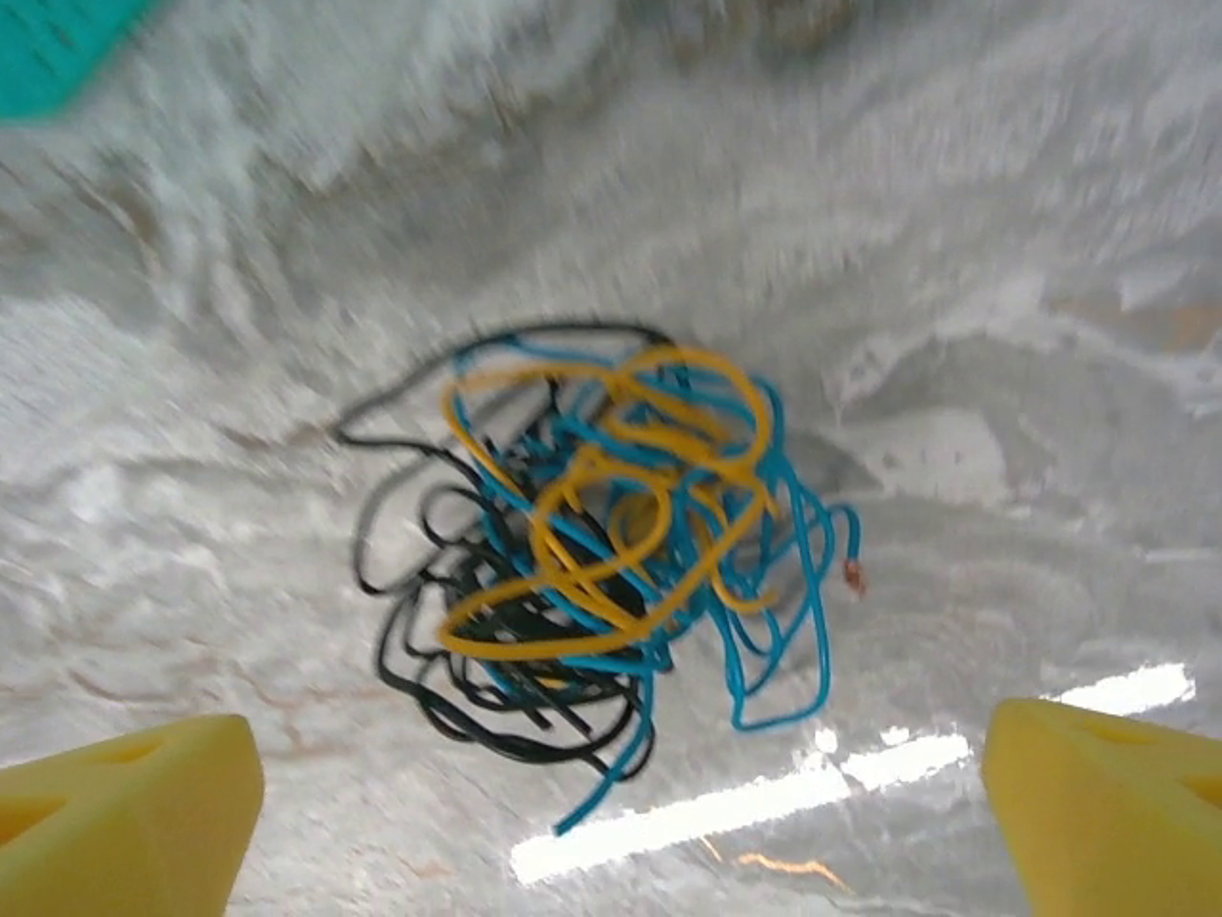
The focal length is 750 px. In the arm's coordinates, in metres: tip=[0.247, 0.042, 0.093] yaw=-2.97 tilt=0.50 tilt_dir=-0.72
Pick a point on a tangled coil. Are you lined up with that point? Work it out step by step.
Tangled coil: pixel (642, 505)
Where the gripper would land: (726, 606)
Error right in the image ≈ -0.020 m
Error up in the image ≈ 0.022 m
Image right, in the arm's axes = (cos(yaw), sin(yaw)) = (cos(-2.97), sin(-2.97)) = (-0.985, -0.171)
Image up, in the arm's axes = (-sin(yaw), cos(yaw)) = (0.171, -0.985)
Move = error right × image right + error up × image up = -0.020 × (-0.985, -0.171) + 0.022 × (0.171, -0.985) = (0.023, -0.018) m
New position = tip + move = (0.247, 0.042) + (0.023, -0.018) = (0.270, 0.024) m
Length of the move = √(0.023² + (-0.018)²) = 0.029 m
Lined up (within 0.02 m)? 0.029 ≥ 0.02, so no
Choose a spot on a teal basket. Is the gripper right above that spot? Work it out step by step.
Teal basket: pixel (58, 42)
Where the gripper would land: (726, 606)
Error right in the image ≈ -0.163 m
Error up in the image ≈ 0.138 m
Image right, in the arm's axes = (cos(yaw), sin(yaw)) = (cos(-2.97), sin(-2.97)) = (-0.985, -0.171)
Image up, in the arm's axes = (-sin(yaw), cos(yaw)) = (0.171, -0.985)
Move = error right × image right + error up × image up = -0.163 × (-0.985, -0.171) + 0.138 × (0.171, -0.985) = (0.184, -0.108) m
New position = tip + move = (0.247, 0.042) + (0.184, -0.108) = (0.431, -0.066) m
Length of the move = √(0.184² + (-0.108)²) = 0.213 m
Lined up (within 0.02 m)? 0.213 ≥ 0.02, so no
